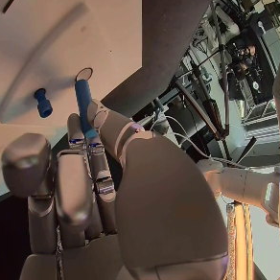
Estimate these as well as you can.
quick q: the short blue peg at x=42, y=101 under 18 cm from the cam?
yes
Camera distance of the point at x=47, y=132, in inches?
6.8 in
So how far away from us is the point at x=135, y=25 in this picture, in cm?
12.7 cm
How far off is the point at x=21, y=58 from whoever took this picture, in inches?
2.4 in
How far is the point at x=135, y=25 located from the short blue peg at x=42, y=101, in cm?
11.6 cm
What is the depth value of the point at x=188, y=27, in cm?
20.4 cm
